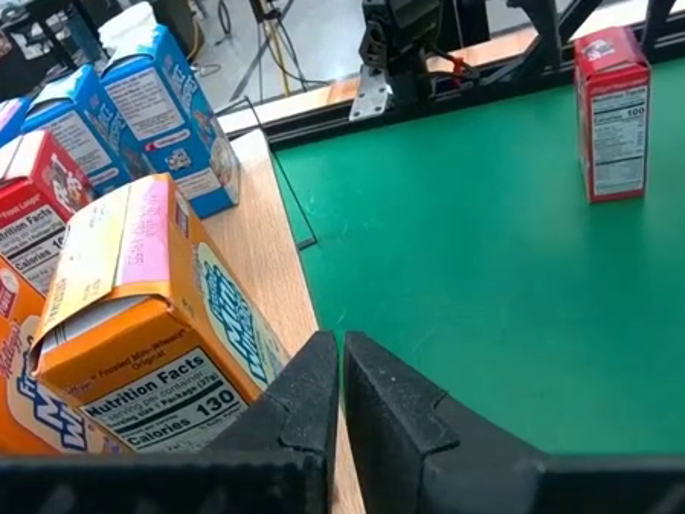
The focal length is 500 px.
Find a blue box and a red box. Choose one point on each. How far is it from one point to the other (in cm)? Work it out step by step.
Blue box: at (148, 80), depth ≈ 30.9 cm
Red box: at (611, 60), depth ≈ 36.5 cm
Offset across the image ≈ 33.0 cm
Depth offset = 36.5 - 30.9 = 5.6 cm
Total distance = sqrt(offset across the image^2 + depth offset^2) = sqrt(33.0^2 + 5.6^2) = 33.5 cm
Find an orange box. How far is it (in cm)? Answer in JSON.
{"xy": [159, 353], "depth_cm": 12.3}
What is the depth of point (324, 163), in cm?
66.1
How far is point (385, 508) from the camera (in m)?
0.073
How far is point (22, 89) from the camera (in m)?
5.524
